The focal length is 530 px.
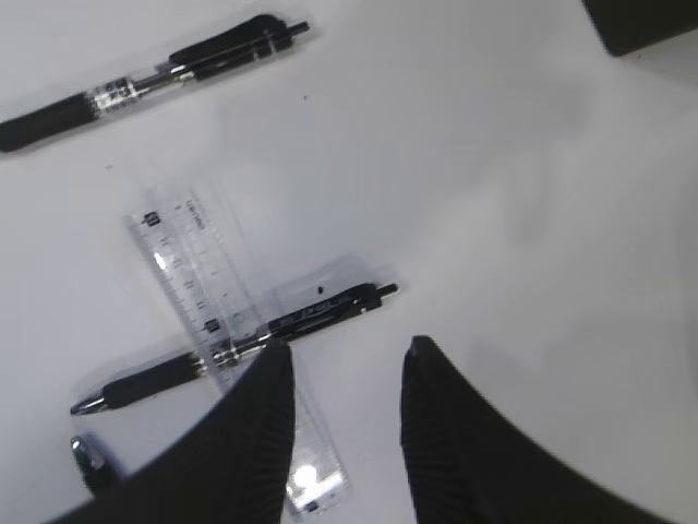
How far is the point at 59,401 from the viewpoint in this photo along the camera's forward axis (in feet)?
0.752

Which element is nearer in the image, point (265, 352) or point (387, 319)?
point (265, 352)

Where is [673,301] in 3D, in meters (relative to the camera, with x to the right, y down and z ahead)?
(0.156, 0.029, 0.260)

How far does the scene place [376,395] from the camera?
0.807 feet

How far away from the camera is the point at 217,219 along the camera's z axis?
0.755ft

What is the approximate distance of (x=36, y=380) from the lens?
0.227m

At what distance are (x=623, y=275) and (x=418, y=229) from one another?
4.02 inches

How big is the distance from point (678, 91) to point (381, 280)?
0.542 ft

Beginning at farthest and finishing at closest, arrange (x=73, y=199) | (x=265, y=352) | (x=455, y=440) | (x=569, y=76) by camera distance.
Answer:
(x=569, y=76) → (x=73, y=199) → (x=265, y=352) → (x=455, y=440)

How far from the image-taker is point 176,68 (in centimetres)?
21.6

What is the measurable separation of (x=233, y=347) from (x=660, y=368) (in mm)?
203

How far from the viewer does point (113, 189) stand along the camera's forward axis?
0.224m

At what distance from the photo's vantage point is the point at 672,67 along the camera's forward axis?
0.823ft

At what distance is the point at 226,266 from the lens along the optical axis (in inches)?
8.57

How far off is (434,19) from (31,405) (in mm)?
239

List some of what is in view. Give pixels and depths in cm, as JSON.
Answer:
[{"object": "ruler", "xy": [191, 268], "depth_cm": 21.5}]

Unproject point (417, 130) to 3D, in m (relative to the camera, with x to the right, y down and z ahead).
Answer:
(0.029, -0.049, 0.238)

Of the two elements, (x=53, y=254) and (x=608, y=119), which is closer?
(x=53, y=254)
